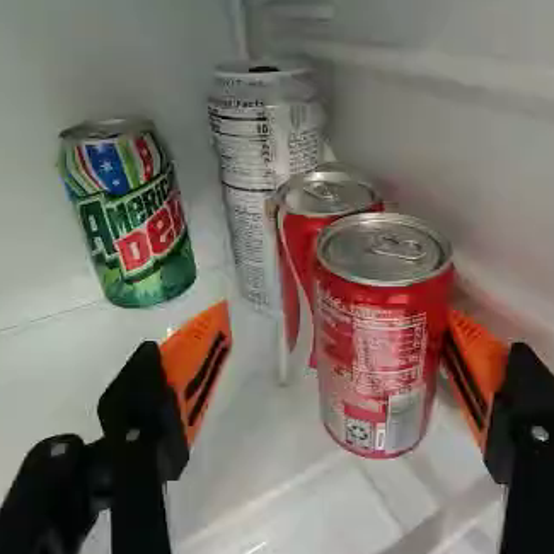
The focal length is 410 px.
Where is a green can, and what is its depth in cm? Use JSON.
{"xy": [118, 173], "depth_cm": 23.5}
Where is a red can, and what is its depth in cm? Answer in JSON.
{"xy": [382, 271], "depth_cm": 14.7}
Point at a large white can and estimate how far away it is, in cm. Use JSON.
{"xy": [266, 109], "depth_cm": 21.0}
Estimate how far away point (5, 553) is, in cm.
8.7
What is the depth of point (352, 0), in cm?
20.0
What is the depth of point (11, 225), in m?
0.264
